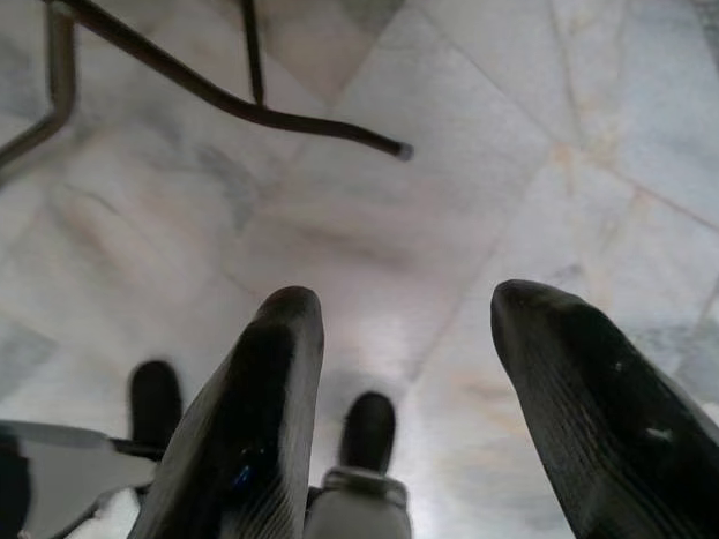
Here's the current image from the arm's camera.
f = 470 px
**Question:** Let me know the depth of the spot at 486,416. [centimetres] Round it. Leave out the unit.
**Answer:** 64

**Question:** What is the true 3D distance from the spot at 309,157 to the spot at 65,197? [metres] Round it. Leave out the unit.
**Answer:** 0.37

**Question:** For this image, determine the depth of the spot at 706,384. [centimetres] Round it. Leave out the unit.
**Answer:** 66

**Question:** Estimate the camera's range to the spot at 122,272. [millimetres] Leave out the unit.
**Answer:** 667

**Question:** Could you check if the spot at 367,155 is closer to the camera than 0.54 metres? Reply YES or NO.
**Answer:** NO

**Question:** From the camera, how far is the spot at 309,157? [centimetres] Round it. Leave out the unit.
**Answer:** 70

